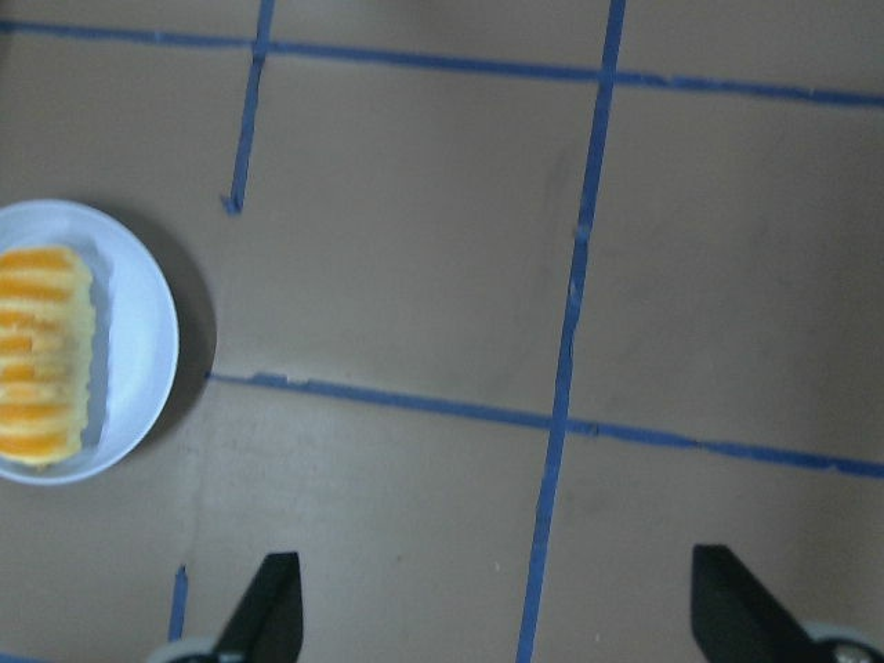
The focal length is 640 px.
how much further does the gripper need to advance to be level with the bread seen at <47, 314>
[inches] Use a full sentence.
The forward offset of the bread seen at <47, 314> from the gripper's fingertips along the approach axis is 10.6 inches.
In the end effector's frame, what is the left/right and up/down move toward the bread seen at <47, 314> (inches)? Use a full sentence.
It's 10.9 inches to the left and 1.8 inches up in the gripper's frame.
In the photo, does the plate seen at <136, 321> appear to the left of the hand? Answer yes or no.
Yes
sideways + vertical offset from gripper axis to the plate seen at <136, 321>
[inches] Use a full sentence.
It's 9.2 inches to the left and 1.5 inches up in the gripper's frame.
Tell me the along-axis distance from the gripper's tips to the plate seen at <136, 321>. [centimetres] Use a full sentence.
To be level with the plate seen at <136, 321>, the gripper must still advance 30.3 centimetres.
